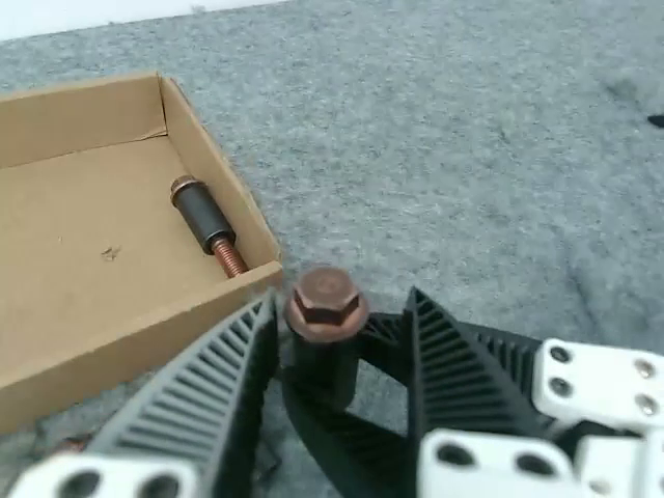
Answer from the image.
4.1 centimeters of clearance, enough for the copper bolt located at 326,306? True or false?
true
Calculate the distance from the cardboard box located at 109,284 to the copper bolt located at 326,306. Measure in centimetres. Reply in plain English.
A string stretched from the cardboard box located at 109,284 to the copper bolt located at 326,306 would measure 14.9 centimeters.
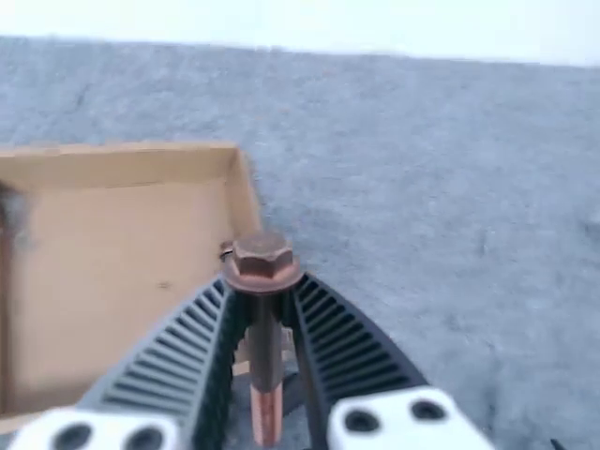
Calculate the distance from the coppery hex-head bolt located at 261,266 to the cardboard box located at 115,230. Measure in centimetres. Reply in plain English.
A string stretched from the coppery hex-head bolt located at 261,266 to the cardboard box located at 115,230 would measure 19.3 centimeters.
